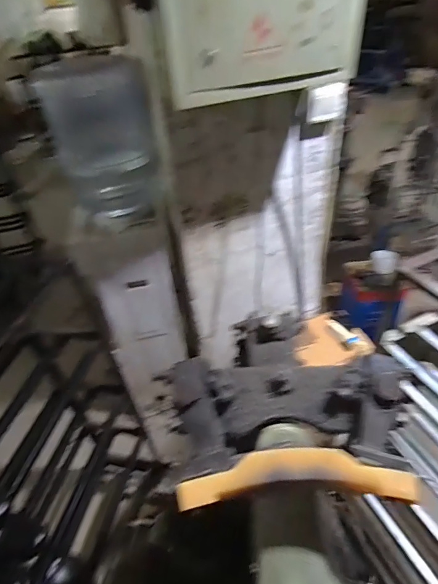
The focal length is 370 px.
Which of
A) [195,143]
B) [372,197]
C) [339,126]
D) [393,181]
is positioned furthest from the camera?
[372,197]

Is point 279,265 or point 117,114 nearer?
point 117,114

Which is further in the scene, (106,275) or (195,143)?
(106,275)

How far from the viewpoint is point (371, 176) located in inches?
93.42

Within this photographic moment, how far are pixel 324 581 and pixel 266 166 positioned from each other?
935 millimetres

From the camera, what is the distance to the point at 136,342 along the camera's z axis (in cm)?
136.2

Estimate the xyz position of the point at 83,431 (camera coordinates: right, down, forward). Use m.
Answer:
(-0.442, 0.454, 1.199)

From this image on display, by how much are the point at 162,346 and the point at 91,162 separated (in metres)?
0.679

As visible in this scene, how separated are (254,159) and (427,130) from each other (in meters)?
1.451

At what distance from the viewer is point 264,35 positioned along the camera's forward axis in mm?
703

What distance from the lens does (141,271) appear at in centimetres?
118.1

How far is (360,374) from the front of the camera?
1.266 feet

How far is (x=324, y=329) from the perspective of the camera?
1449 millimetres

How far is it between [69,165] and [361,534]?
56.55 inches

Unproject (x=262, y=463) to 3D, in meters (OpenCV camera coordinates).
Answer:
(0.038, 0.152, 0.324)

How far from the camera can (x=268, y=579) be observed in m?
0.340

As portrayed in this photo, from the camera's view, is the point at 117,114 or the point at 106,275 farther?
the point at 106,275

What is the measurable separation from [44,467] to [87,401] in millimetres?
191

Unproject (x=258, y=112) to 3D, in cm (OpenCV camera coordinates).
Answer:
(9.7, -44.6, 91.3)

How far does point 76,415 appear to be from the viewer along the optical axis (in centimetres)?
102.1

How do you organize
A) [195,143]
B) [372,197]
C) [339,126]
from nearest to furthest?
[195,143], [339,126], [372,197]

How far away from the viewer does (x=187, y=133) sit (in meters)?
0.911

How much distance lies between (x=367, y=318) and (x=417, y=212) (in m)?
0.782
